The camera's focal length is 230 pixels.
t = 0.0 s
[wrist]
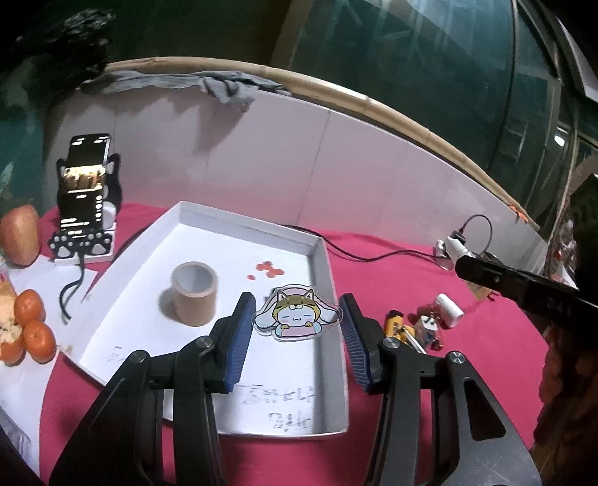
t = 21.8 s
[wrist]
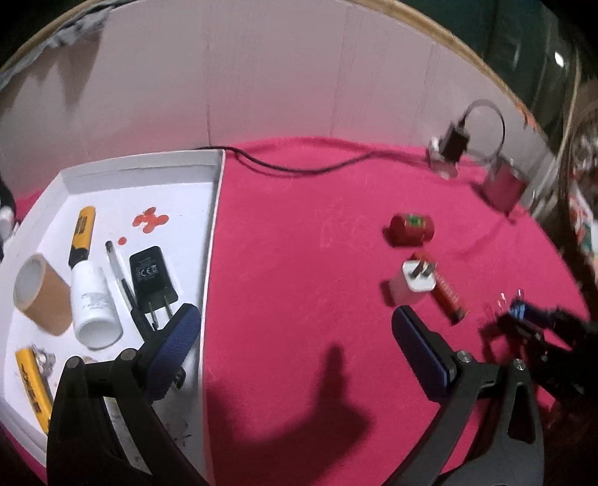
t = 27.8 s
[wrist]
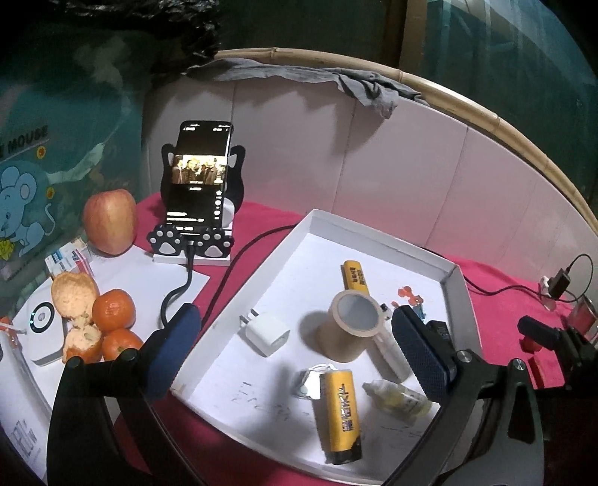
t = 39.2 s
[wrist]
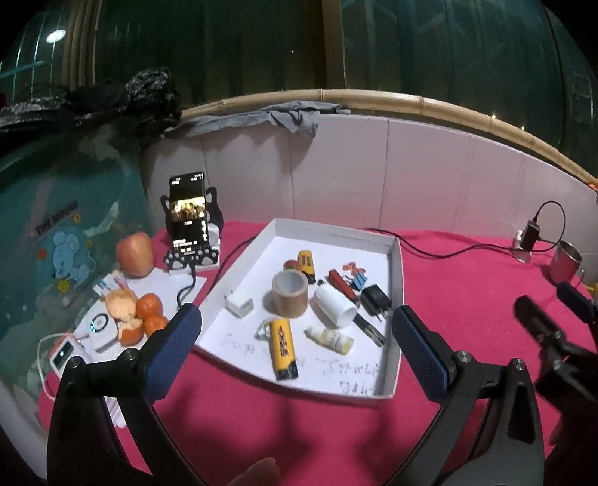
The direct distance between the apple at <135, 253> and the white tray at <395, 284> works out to 45 centimeters.
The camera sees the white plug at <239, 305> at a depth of 30 centimeters.
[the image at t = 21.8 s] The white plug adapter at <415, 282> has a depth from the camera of 15 centimeters.
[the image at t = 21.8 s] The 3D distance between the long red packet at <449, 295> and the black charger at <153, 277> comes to 24 centimeters.
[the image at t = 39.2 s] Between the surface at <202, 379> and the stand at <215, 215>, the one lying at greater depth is the stand at <215, 215>.
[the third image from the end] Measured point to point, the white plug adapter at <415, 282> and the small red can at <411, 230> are 7 centimeters apart.
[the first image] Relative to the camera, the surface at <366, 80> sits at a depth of 50 centimeters.
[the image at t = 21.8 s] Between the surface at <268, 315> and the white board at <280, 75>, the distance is 30 centimeters.
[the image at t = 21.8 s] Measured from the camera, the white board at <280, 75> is 25 centimeters away.
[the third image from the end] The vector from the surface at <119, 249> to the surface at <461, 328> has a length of 32 centimeters.
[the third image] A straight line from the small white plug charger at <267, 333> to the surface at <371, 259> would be 21 centimeters long.
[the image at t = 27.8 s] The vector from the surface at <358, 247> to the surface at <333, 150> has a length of 16 centimeters.
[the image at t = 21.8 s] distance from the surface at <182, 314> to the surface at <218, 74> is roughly 29 centimeters
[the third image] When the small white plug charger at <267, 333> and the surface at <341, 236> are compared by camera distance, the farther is the surface at <341, 236>.
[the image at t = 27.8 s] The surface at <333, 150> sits 34 centimeters from the camera.
